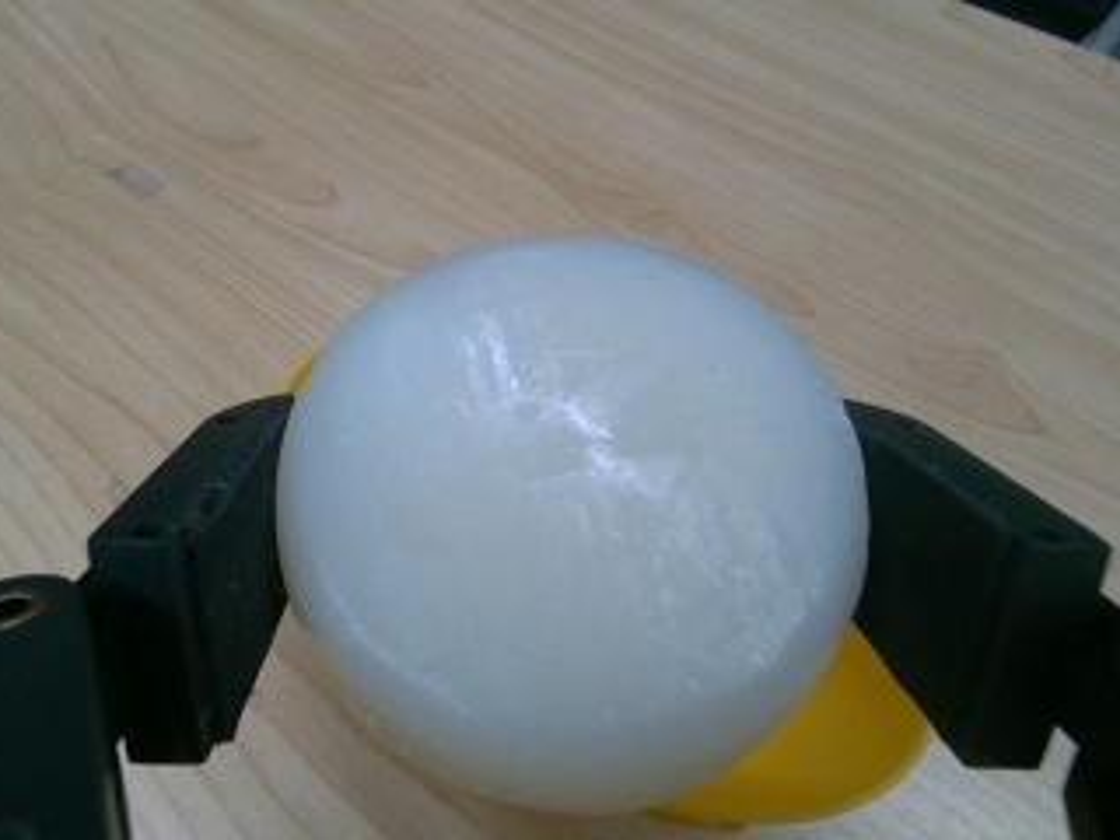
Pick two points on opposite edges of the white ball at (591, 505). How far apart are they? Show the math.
Physical span ≈ 6.0 cm
Opposite edges: (343, 677), (810, 355)
Apparent span = √((810 - 343)² + (677 - 355)²) = 567 px
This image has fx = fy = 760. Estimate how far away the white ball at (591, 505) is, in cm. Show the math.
Depth = focal length · physical span / apparent span = 760 · 6.0 / 567 = 8.0 cm
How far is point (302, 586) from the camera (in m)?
0.078
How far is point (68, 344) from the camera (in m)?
0.229
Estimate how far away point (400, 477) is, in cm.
7.7
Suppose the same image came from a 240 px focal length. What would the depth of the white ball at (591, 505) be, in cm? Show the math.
Depth = focal length · physical span / apparent span = 240 · 6.0 / 567 = 2.5 cm
